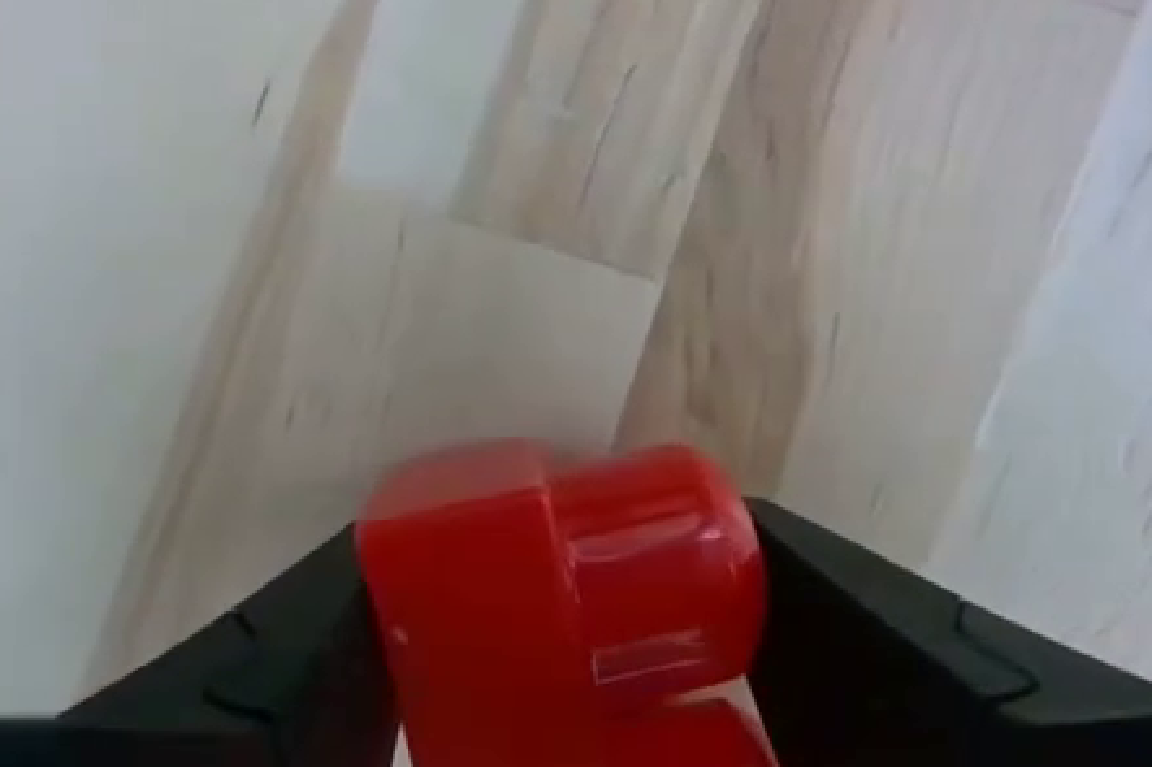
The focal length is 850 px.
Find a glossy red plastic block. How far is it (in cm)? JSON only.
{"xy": [578, 617], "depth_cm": 8.4}
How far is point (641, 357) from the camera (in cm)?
10.6
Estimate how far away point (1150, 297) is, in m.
0.10
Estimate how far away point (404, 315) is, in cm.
10.5
